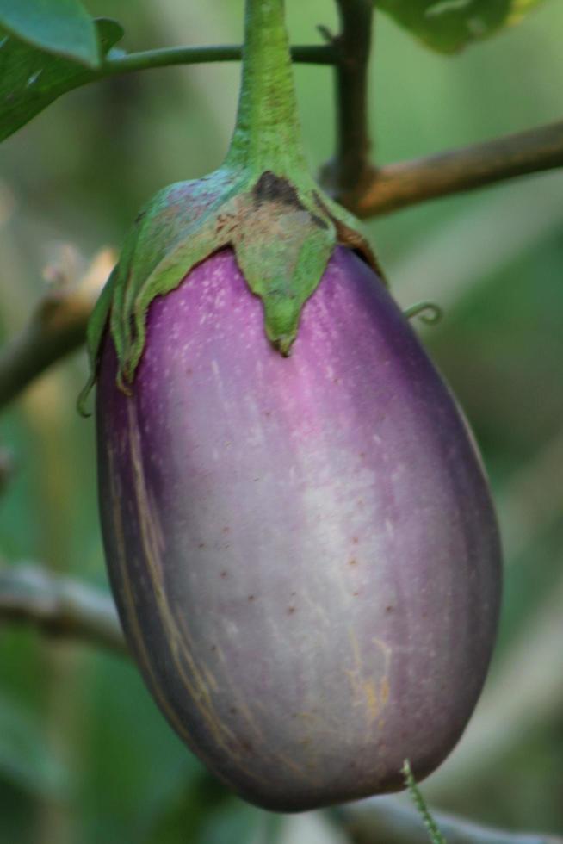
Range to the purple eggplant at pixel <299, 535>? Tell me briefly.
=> Depth: 0.435 m.
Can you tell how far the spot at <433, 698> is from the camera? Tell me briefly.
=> Estimated at 0.449 m.
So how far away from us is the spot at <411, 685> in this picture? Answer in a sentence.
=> It's about 0.444 m away.
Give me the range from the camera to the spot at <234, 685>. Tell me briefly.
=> Around 0.440 m.
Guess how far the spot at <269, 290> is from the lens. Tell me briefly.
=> Maybe 0.451 m.
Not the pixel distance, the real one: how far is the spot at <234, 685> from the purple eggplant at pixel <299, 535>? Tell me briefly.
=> About 0.035 m apart.
